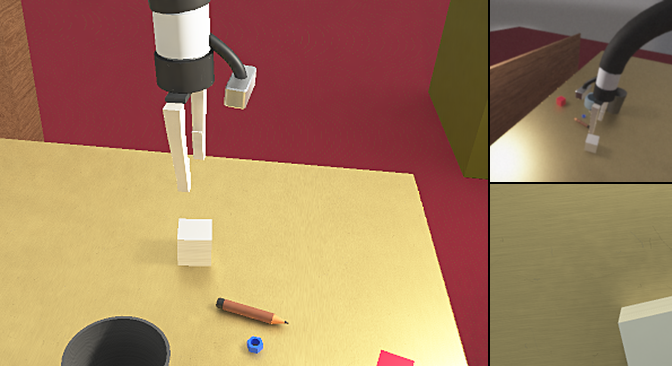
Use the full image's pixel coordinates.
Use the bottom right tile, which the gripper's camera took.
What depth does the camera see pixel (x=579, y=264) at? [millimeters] 231 mm.
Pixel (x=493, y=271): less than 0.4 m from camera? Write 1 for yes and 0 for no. 1
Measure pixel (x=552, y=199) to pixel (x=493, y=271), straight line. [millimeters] 45 mm.
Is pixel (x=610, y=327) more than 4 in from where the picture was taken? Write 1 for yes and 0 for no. 1
